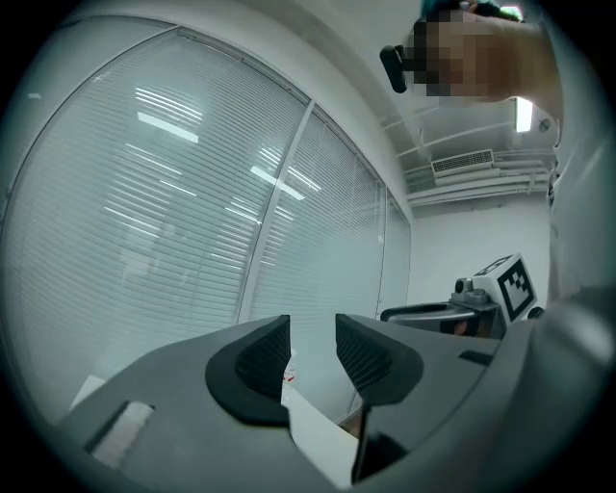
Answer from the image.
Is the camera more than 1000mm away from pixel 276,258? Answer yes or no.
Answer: no
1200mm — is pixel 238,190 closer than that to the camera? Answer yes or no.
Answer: yes
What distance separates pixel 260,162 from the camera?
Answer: 541mm
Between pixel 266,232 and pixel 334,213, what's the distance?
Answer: 463mm
